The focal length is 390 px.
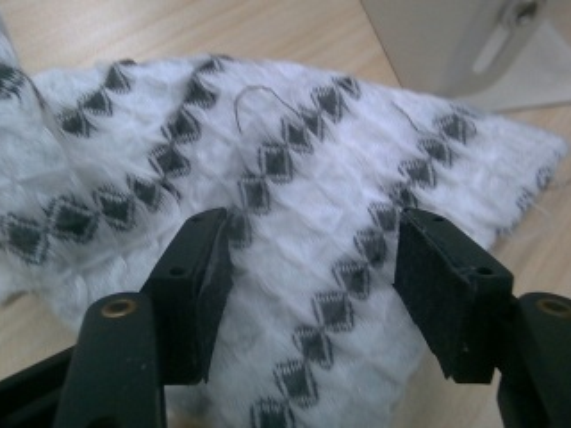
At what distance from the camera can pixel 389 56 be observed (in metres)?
0.166

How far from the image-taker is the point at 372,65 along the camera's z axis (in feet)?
0.535

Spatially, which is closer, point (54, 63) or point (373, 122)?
point (373, 122)

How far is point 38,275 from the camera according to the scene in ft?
0.290

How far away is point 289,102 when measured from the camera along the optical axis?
119 mm

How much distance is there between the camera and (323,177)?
0.358 feet

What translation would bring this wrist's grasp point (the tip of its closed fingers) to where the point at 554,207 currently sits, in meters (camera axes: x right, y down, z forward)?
(0.085, -0.010, 0.020)

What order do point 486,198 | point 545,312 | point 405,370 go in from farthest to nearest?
point 486,198, point 405,370, point 545,312

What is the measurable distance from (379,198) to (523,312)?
0.050m

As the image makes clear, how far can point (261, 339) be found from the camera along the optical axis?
0.089 metres

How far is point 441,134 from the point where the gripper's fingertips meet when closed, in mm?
53

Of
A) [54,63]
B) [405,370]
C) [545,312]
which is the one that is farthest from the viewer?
[54,63]

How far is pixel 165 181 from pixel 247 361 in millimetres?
50

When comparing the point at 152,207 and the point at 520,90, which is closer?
the point at 152,207

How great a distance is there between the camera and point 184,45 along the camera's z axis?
160 millimetres

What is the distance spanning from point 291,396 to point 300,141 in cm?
6.8

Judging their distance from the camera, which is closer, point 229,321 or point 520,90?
point 229,321

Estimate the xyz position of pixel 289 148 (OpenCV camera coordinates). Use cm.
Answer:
(0.1, -1.9, 11.2)

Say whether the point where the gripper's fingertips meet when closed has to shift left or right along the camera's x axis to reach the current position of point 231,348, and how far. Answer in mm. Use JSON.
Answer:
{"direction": "left", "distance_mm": 19}

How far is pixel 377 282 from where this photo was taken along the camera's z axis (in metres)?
0.096

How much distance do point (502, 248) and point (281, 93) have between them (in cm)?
7.9

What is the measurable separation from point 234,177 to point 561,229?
111 millimetres

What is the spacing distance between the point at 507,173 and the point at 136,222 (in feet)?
0.352

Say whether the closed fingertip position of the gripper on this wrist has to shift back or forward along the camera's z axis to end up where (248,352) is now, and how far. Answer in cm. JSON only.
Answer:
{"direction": "back", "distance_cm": 2.6}

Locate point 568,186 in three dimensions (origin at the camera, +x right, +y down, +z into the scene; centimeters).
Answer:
(10.1, -1.0, 14.0)

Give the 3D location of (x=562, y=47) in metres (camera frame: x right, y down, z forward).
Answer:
(0.126, -0.076, 0.178)

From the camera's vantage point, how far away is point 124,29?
16.2 cm
